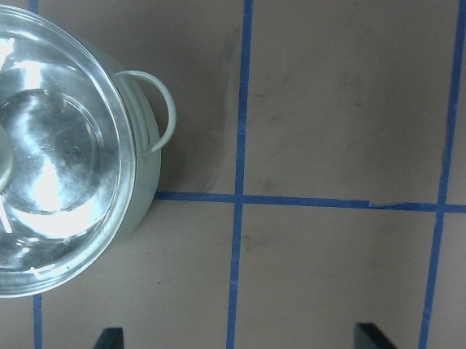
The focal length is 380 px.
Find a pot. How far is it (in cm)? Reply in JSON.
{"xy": [54, 144], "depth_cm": 39.6}
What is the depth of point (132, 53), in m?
0.427
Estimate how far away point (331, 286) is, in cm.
45.9
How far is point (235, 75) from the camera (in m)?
0.428
